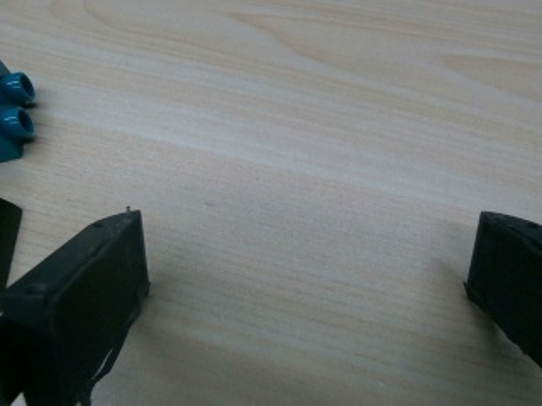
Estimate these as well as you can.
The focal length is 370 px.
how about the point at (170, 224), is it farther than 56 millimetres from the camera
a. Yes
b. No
a
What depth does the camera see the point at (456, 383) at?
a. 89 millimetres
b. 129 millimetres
a
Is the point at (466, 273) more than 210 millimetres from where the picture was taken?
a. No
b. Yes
a
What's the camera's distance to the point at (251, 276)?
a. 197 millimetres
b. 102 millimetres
b
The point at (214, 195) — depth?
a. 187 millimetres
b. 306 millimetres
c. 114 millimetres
c
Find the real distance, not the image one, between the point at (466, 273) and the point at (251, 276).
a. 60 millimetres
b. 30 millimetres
a
